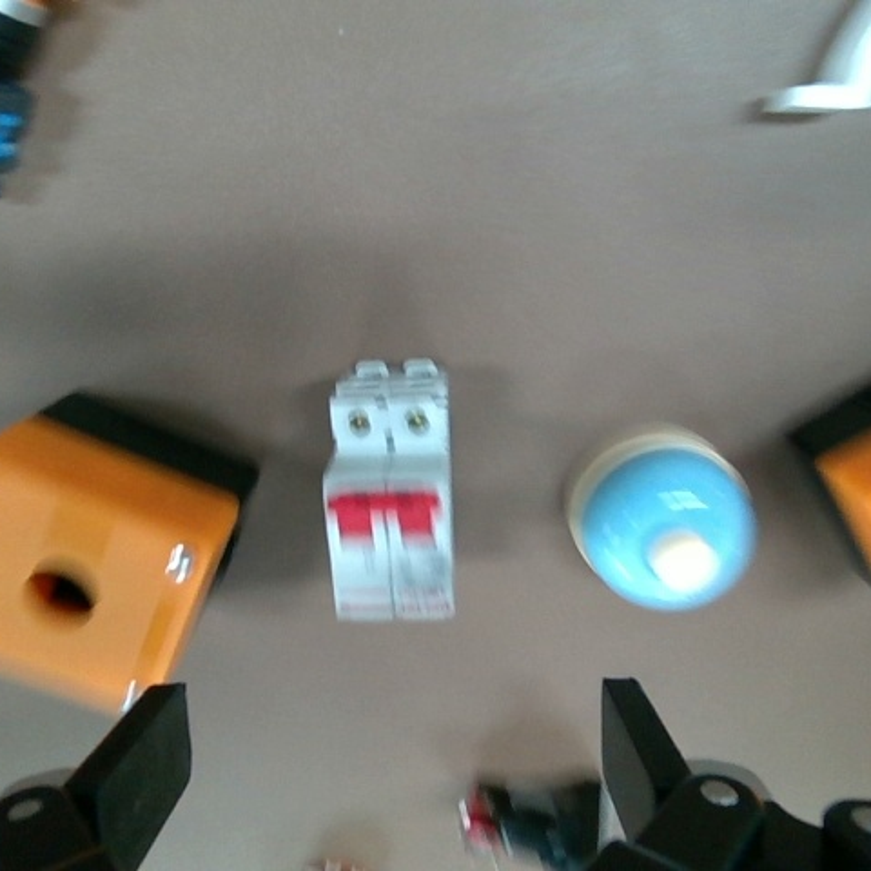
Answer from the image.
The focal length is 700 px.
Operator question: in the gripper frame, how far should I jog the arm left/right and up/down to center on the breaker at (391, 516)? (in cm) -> Left: 0.3 cm; up: 3.4 cm.
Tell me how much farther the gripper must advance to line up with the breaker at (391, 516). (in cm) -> 3.8 cm.
